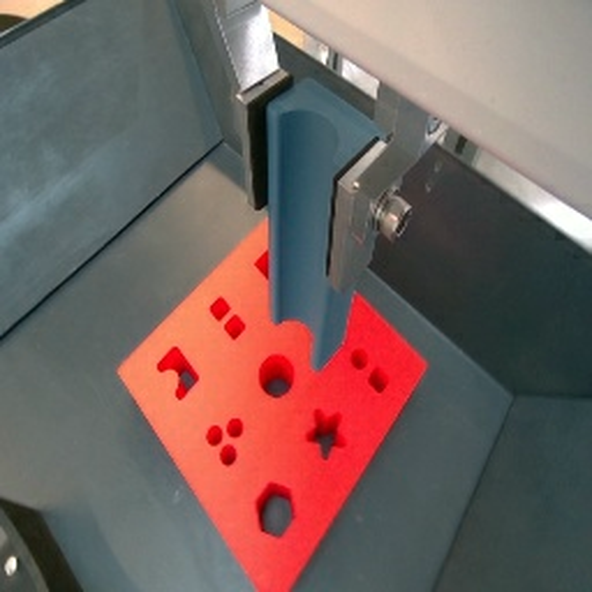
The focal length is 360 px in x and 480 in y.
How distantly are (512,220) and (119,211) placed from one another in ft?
1.565

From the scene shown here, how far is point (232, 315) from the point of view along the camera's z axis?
398mm

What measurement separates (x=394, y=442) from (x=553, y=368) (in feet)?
0.567

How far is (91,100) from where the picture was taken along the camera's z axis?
477 millimetres

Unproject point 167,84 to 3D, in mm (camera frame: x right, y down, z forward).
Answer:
(-180, -235, 530)

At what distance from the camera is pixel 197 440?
0.343m

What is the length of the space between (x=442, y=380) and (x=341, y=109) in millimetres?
360

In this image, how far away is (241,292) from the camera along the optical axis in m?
0.410

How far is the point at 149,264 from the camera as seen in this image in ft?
1.583

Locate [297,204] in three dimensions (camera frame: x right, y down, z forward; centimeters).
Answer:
(0.3, -2.9, 15.3)

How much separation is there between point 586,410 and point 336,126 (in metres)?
0.381

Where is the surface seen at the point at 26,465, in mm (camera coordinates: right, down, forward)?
(-278, 135, 379)

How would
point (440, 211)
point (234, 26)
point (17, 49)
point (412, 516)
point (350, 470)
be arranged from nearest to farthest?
1. point (234, 26)
2. point (350, 470)
3. point (412, 516)
4. point (440, 211)
5. point (17, 49)

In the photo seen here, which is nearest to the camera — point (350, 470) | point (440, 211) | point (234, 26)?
point (234, 26)

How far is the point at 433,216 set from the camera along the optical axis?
0.400 m

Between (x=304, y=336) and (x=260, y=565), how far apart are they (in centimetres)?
16.8

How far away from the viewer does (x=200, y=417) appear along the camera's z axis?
352mm

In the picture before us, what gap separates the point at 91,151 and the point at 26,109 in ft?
0.247

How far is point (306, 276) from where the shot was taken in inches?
6.80

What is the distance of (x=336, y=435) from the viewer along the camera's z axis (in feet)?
1.186

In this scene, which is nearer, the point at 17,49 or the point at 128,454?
the point at 128,454

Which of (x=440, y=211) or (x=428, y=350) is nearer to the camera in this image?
(x=440, y=211)

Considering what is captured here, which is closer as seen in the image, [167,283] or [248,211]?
[167,283]
